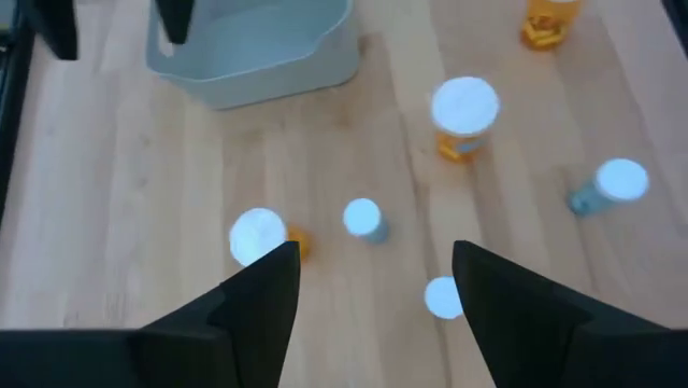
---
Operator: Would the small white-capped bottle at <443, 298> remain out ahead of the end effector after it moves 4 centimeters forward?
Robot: Yes
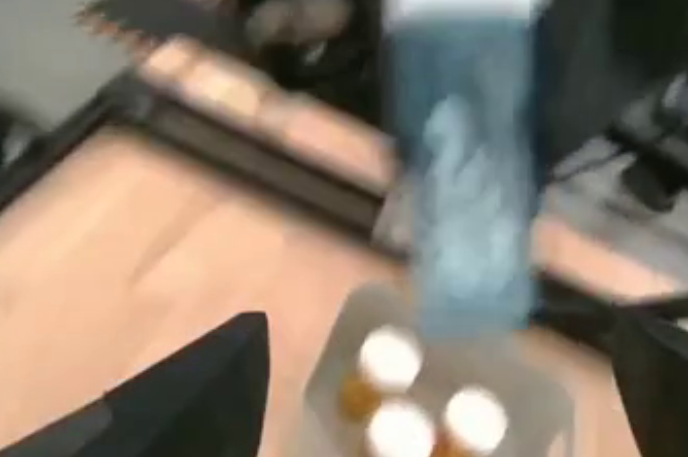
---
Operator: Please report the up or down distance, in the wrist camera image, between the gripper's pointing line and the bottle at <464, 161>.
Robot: 3 centimeters up.
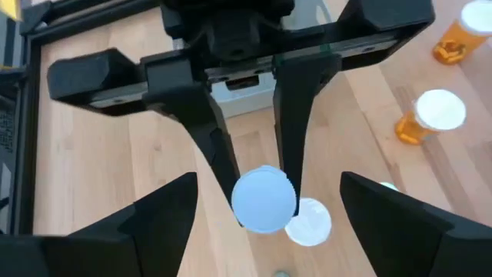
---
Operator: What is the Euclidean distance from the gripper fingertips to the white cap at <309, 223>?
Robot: roughly 15 centimeters
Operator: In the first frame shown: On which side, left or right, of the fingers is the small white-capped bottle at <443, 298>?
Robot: Hmm, right.
